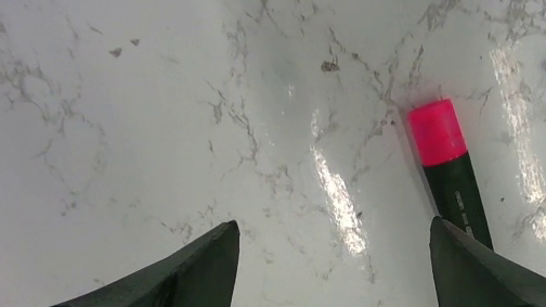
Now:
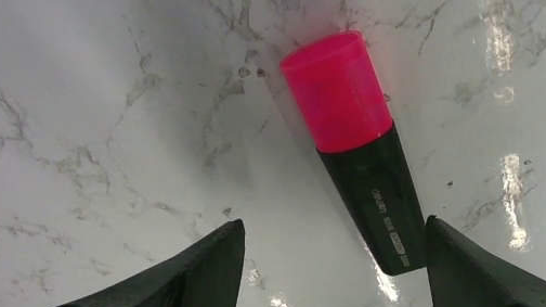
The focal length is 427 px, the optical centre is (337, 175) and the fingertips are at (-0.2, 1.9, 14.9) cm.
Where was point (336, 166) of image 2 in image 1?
[432, 175]
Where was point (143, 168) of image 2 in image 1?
[315, 181]
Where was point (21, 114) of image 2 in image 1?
[258, 144]
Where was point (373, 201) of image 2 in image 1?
[455, 200]
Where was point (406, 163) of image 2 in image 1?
[475, 179]
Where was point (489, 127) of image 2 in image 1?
[524, 160]
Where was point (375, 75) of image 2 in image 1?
[457, 120]
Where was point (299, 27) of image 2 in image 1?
[416, 98]
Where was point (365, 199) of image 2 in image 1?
[450, 198]
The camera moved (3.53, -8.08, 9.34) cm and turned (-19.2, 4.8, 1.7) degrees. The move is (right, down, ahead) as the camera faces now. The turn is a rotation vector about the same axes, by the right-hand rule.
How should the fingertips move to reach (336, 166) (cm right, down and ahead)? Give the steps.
Same point in image 1: (432, 175)
Lens distortion: small
Without the rotation = (432, 175) rotated by (19.2, -4.8, -1.7) degrees = (397, 25)
Parallax in y = 25 − 166 = -141 px
Pixels from centre = 25 − 175 = -150 px
Depth = (focal length × move down − pixels from centre × move ahead) / parallax = (427 × (-8.08) − (-150) × 9.34) / (-141) = (-3450.16 − (-1401)) / (-141) = -2049.16 / (-141) = 14.5 cm
Right of the camera = (x − centre x) × depth / focal length = (336 − 337) × 14.5 / 427 = 0.0 cm
Down from the camera = (y − centre y) × depth / focal length = (166 − 175) × 14.5 / 427 = -0.3 cm
From the fingertips = (right, down, depth) − fingertips = (0.0, -0.3, 14.5) − (-0.2, 1.9, 14.9) = (0.2, -2.2, -0.4) cm
Between the fingers? maybe
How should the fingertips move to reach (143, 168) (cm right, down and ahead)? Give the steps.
Same point in image 1: (315, 181)
Lens distortion: small
Without the rotation = (315, 181) rotated by (19.2, -4.8, -1.7) degrees = (274, 34)
Parallax in y = 34 − 168 = -134 px
Pixels from centre = 34 − 175 = -141 px
Depth = (focal length × move down − pixels from centre × move ahead) / parallax = (427 × (-8.08) − (-141) × 9.34) / (-134) = (-3450.16 − (-1316.94)) / (-134) = -2133.22 / (-134) = 15.9 cm
Right of the camera = (x − centre x) × depth / focal length = (143 − 337) × 15.9 / 427 = -7.2 cm
Down from the camera = (y − centre y) × depth / focal length = (168 − 175) × 15.9 / 427 = -0.3 cm
From the fingertips = (right, down, depth) − fingertips = (-7.2, -0.3, 15.9) − (-0.2, 1.9, 14.9) = (-7.0, -2.2, 1.0) cm
Between the fingers? no
